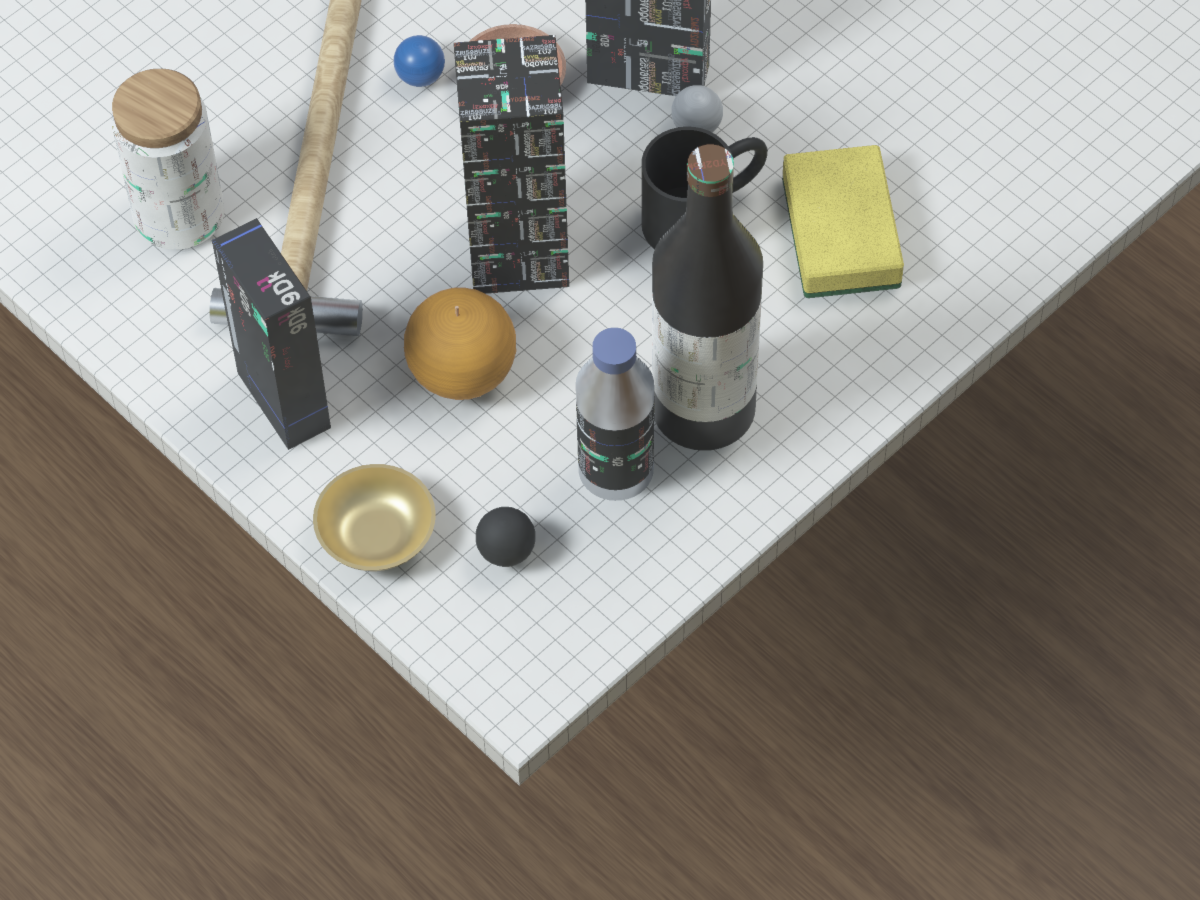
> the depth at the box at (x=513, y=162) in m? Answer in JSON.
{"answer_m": 2.35}
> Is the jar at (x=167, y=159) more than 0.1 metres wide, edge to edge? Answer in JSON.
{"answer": false}
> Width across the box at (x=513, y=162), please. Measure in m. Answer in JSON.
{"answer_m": 0.07}
